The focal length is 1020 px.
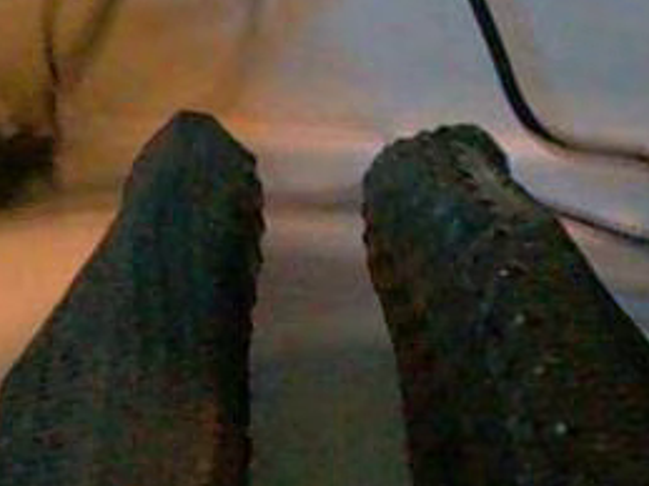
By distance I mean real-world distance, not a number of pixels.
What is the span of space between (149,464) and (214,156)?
3.9cm

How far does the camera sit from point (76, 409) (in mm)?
63

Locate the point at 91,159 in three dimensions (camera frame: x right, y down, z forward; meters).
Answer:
(-0.130, -0.047, 0.550)

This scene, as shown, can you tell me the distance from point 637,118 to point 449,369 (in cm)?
39.0

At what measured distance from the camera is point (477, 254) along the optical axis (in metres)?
0.076

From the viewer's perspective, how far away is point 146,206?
83 millimetres

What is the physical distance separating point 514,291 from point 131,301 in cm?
2.6

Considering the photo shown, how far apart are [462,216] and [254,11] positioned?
42.5 cm

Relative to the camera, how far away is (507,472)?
0.212ft

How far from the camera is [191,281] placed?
0.241ft

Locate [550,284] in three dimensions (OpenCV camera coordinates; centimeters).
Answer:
(1.6, 0.3, 7.2)

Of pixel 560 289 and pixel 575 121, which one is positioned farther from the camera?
pixel 575 121

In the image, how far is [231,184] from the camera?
0.091m

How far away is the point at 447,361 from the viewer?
0.073 meters

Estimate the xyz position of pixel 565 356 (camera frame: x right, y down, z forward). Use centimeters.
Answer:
(1.5, 0.7, 6.7)

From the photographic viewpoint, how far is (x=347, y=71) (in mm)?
483

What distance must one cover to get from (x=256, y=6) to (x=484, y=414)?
0.440 meters

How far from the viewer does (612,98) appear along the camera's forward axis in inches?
17.20
